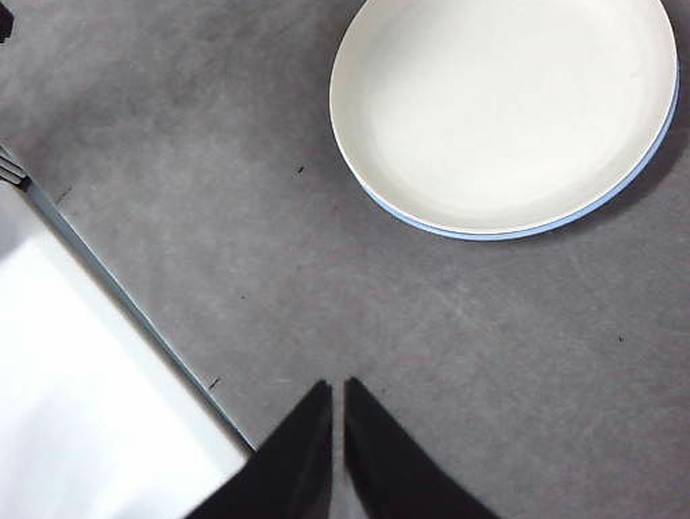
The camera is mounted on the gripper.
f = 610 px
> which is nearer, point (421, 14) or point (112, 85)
Point (421, 14)
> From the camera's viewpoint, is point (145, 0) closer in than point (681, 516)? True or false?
False
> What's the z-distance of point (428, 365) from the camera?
0.355m
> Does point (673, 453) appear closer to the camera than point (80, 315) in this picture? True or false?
True
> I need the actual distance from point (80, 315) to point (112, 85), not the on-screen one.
0.206m
